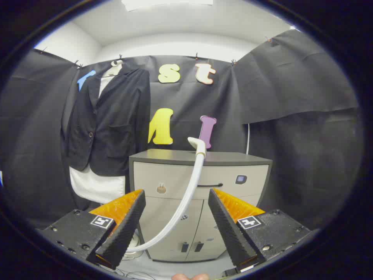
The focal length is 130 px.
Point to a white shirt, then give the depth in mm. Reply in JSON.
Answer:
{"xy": [97, 186], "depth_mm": 415}

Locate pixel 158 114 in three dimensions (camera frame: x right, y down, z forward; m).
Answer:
(-0.233, -0.244, 1.024)

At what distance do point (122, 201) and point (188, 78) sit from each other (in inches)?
48.85

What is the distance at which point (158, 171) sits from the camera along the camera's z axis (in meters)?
0.388

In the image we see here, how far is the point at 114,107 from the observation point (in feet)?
1.562

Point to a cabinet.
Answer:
(200, 183)

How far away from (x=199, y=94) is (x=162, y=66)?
515 millimetres

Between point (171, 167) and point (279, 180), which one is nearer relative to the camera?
point (171, 167)

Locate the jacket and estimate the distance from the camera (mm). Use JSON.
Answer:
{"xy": [108, 122], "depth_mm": 457}

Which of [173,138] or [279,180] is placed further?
[173,138]

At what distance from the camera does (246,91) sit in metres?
0.971

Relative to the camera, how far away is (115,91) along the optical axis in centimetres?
47.6

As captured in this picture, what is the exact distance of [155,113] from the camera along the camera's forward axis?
1021mm

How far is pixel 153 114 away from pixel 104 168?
0.704 meters

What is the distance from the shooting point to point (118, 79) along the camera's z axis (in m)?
0.483

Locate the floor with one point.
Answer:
(168, 268)

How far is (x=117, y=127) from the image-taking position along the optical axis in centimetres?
46.8

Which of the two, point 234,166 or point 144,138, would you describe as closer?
point 234,166

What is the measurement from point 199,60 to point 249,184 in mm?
1412

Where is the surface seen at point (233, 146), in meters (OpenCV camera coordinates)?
(0.436, 0.062, 1.097)

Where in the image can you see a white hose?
[187, 198]

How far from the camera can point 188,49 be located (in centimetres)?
109.8
